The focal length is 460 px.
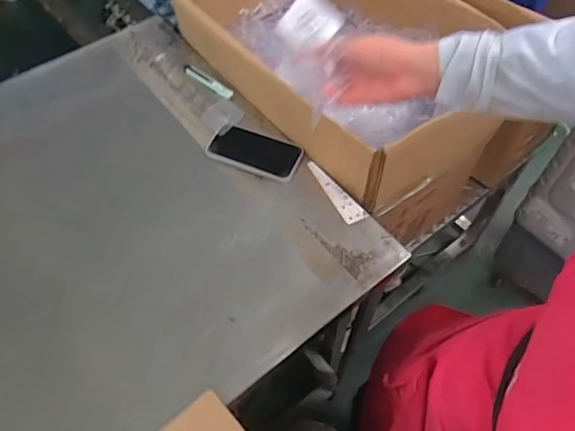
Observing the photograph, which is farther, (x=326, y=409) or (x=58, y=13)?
(x=58, y=13)

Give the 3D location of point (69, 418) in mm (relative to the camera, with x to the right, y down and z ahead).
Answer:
(-274, 255, 583)

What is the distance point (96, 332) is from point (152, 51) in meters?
0.522

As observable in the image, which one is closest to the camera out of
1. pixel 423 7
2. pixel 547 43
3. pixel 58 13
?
pixel 547 43

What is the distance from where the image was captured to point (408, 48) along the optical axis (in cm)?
47.0

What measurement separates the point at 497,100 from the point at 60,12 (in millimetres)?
2066

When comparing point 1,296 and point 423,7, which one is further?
point 423,7

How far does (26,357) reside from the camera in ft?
2.064

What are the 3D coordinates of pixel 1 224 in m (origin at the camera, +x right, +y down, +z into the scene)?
(-0.437, 0.013, 0.708)

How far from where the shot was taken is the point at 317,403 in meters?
1.259

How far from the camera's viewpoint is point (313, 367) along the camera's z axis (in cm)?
127.7

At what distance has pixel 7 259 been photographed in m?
0.686

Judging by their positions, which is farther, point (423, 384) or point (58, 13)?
point (58, 13)

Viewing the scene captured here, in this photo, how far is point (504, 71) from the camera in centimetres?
42.1

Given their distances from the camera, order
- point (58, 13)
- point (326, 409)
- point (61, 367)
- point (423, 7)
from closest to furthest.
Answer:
point (61, 367) → point (423, 7) → point (326, 409) → point (58, 13)

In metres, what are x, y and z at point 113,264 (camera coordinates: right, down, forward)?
(-0.274, 0.078, 0.732)

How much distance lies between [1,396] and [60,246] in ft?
0.747

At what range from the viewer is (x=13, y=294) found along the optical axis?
0.671 metres

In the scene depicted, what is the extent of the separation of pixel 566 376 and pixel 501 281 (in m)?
1.365

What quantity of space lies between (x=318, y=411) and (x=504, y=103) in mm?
1044

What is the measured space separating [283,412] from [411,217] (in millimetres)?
684

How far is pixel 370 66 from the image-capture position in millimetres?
481

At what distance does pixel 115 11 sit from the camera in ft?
6.544
